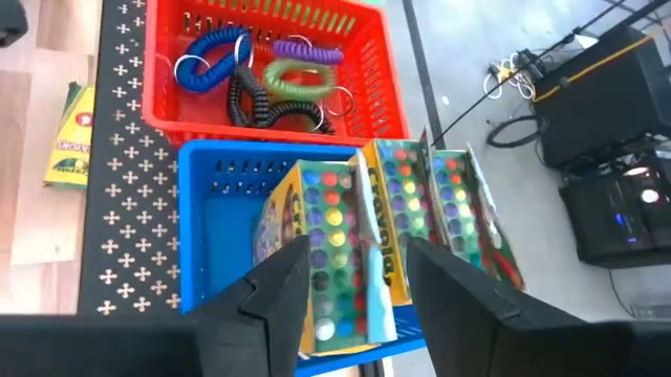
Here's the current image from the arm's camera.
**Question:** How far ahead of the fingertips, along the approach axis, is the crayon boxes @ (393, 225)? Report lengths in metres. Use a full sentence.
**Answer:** The remaining forward travel before the fingers are even with the crayon boxes @ (393, 225) is 0.033 m.

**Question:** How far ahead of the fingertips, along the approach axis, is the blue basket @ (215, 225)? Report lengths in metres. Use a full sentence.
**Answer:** The remaining forward travel before the fingers are even with the blue basket @ (215, 225) is 0.091 m.

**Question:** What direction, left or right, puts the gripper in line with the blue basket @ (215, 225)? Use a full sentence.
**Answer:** Horizontally, the blue basket @ (215, 225) is offset from the gripper to the left.

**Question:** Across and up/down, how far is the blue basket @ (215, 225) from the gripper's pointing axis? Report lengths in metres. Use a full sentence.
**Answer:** The sideways and vertical offset from the gripper's axis to the blue basket @ (215, 225) is 0.082 m left and 0.037 m down.

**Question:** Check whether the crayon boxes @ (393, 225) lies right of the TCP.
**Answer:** yes

